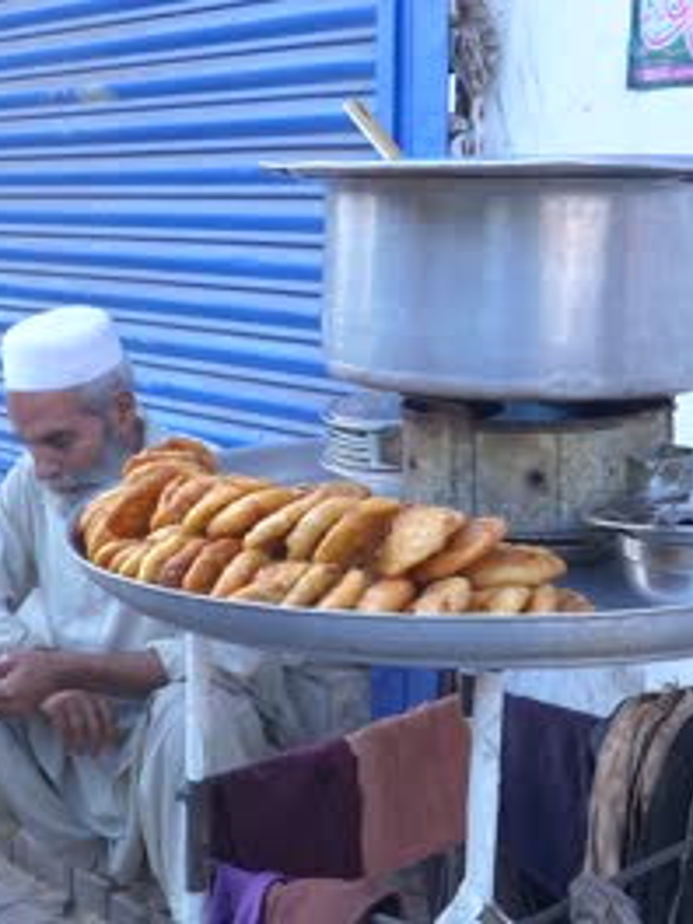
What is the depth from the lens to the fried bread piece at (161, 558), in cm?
188.9
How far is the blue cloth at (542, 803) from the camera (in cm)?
252.5
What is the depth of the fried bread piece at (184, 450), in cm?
240.5
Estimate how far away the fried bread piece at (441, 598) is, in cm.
171.3
